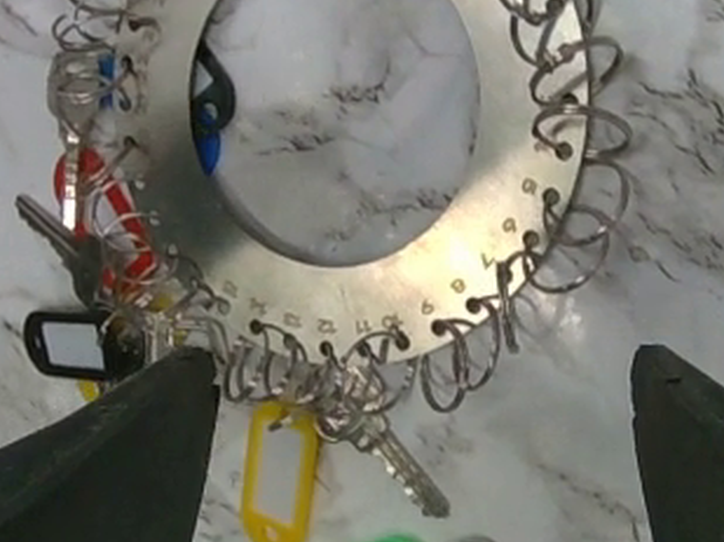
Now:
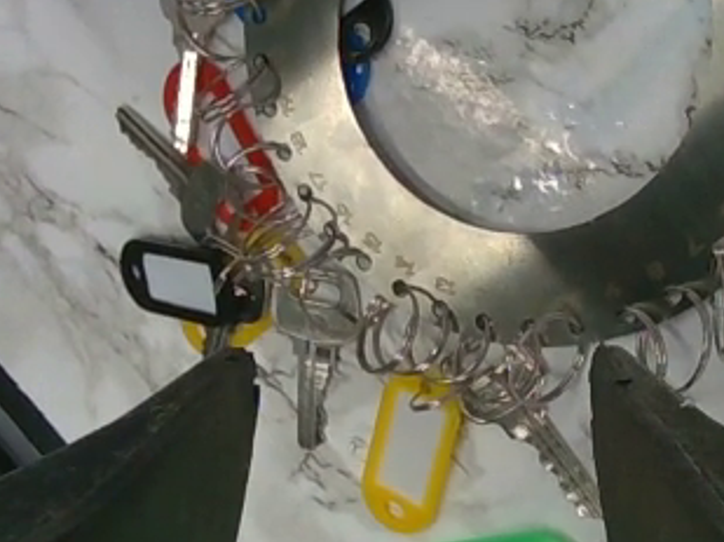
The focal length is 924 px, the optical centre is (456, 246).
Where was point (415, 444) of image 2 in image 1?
[282, 469]
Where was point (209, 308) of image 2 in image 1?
[99, 365]
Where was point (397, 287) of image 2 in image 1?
[253, 326]
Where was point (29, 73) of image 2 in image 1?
out of view
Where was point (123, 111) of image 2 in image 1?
[20, 199]
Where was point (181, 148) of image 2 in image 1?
[69, 226]
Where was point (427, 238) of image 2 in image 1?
[274, 279]
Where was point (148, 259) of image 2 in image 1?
[47, 327]
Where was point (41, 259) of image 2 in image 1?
out of view
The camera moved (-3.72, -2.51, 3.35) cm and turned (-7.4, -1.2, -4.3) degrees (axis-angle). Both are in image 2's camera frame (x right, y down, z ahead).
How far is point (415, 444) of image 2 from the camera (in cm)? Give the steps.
In image 1: (282, 469)
Lens distortion: small
With the camera's turn undone = (282, 469) rotated by (7.4, 1.2, 4.3) degrees = (294, 333)
Shift in x = 294 - 415 = -121 px
Pixels from centre = 294 - 456 = -162 px
Depth = (focal length * move right - pixels from centre * move ahead) / shift = (924 * (-3.72) - (-162) * 3.35) / (-121) = (-3437.28 - (-542.7)) / (-121) = -2894.58 / (-121) = 23.9 cm
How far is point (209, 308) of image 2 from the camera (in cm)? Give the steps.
In image 1: (99, 365)
Lens distortion: small
With the camera's turn undone = (99, 365) rotated by (7.4, 1.2, 4.3) degrees = (120, 219)
Shift in x = 120 - 209 = -89 px
Pixels from centre = 120 - 456 = -336 px
Depth = (focal length * move right - pixels from centre * move ahead) / shift = (924 * (-3.72) - (-336) * 3.35) / (-89) = (-3437.28 - (-1125.6)) / (-89) = -2311.68 / (-89) = 26.0 cm
